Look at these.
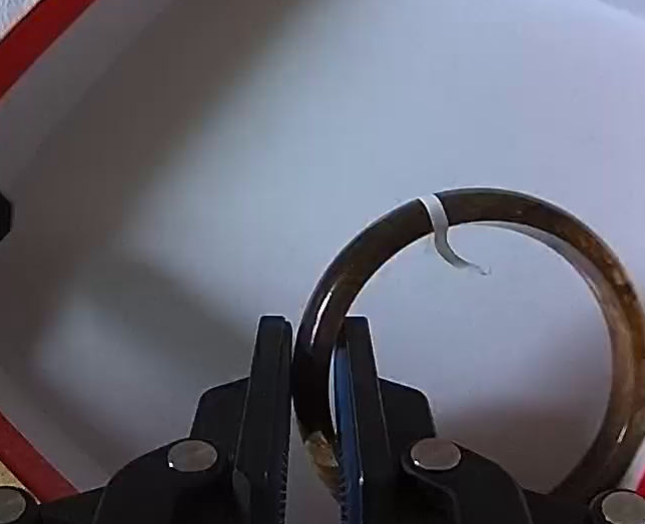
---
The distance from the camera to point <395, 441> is 89 millimeters.
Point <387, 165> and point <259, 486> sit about 107 millimeters from each other.
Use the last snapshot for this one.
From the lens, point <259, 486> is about 80 millimeters away.
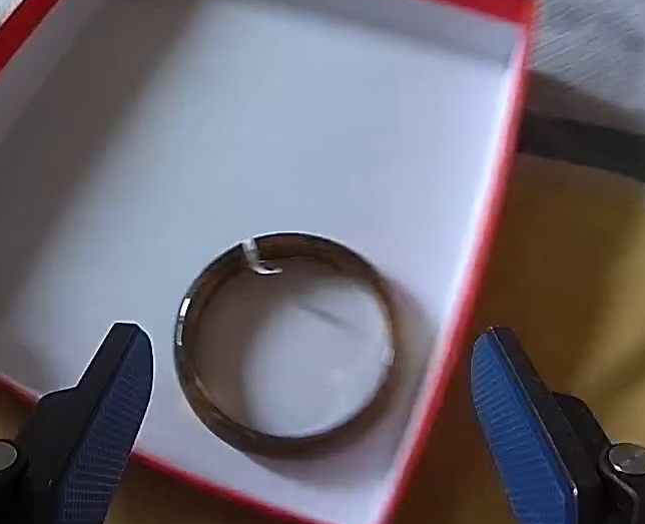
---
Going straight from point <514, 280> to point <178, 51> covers 174 millimeters.
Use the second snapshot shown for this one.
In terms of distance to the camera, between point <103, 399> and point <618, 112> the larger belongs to point <618, 112>.
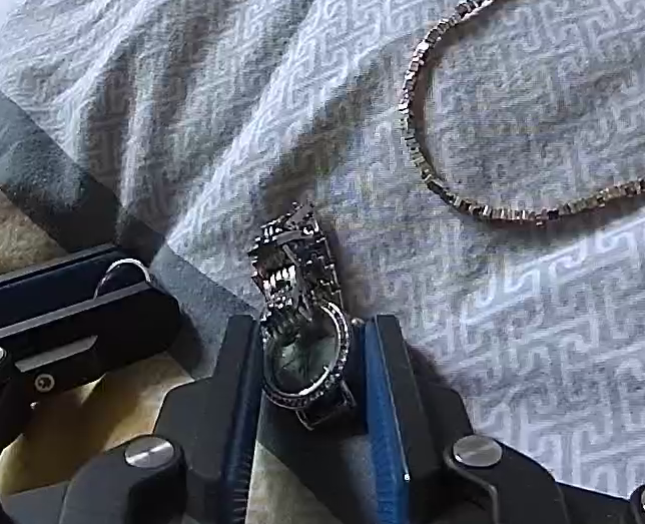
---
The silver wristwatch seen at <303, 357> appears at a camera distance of 116 millimeters.
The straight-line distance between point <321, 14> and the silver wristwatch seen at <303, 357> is 88 millimeters.
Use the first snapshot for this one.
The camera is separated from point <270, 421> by 93 millimeters.
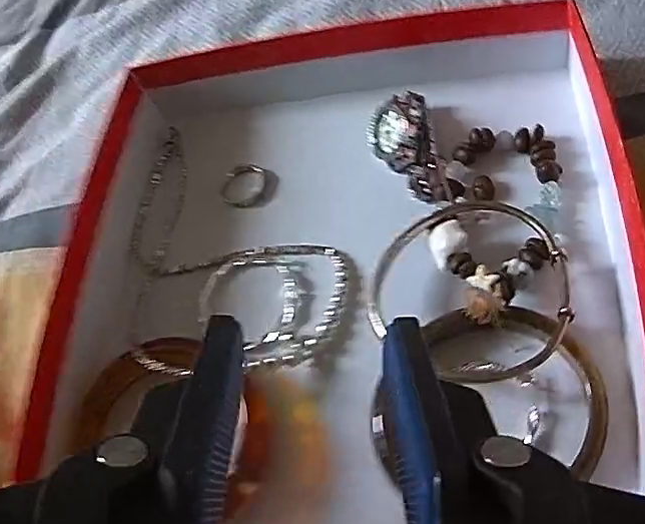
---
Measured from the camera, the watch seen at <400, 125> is 249 millimeters away.
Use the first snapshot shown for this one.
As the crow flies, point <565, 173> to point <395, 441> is 98 millimeters.
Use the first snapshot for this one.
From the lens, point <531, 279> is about 146 millimeters away.
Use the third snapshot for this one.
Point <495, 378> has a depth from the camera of 101 millimeters.
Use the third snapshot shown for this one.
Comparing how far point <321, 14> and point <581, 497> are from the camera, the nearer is point <581, 497>.
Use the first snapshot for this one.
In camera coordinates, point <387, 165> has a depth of 167 millimeters.
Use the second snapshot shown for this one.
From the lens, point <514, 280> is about 209 millimeters away.
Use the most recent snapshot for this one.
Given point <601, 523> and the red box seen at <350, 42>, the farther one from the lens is the red box seen at <350, 42>.
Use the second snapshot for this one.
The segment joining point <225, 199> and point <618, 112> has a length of 171 millimeters.
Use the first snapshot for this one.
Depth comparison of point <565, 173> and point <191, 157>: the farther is point <191, 157>.
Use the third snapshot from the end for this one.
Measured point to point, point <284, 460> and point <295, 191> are 98 millimeters apart.
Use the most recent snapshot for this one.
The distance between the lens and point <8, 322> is 258 millimeters.
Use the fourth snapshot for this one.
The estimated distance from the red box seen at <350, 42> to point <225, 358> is 185 millimeters.
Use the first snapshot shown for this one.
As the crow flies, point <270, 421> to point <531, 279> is 81 millimeters.
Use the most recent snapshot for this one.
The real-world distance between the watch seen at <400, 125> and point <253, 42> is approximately 74 millimeters.
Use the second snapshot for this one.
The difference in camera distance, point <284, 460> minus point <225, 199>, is -44 millimeters.
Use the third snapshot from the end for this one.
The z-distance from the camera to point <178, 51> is 261 millimeters.
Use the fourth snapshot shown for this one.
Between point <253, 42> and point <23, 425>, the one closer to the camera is point <23, 425>.
